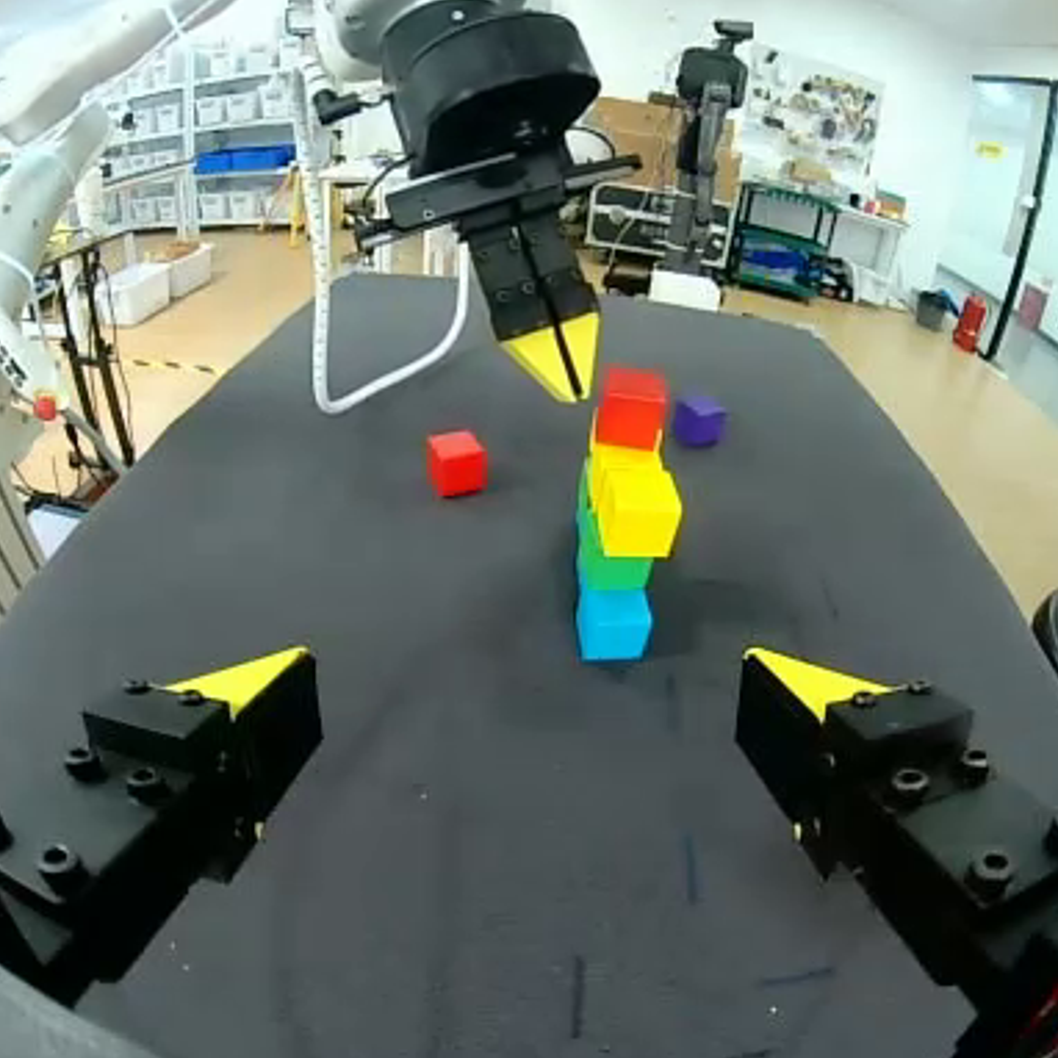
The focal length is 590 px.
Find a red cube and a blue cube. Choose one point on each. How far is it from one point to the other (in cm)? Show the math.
Red cube: at (632, 397), depth ~ 27.3 cm
Blue cube: at (616, 624), depth ~ 27.2 cm
Gap in the image plane ~ 10.9 cm
Depth gap = 27.3 - 27.2 = 0.1 cm
Total distance = sqrt(gap in the image plane**2 + depth gap**2) = sqrt(10.9**2 + 0.1**2) = 10.9 cm
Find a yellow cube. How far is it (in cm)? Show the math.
Pixel: (638, 513)
Opposite edges: (639, 466), (639, 555)
Size in the image = 555 - 466 = 89 px
Actual size ~ 4.1 cm
Depth = focal length * actual size / size in the image = 590 * 4.1 / 89 = 27.2 cm
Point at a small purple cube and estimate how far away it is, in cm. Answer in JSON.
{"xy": [702, 419], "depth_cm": 46.0}
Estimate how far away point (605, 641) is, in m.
0.276
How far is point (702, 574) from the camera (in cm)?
34.5
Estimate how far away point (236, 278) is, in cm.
302.2
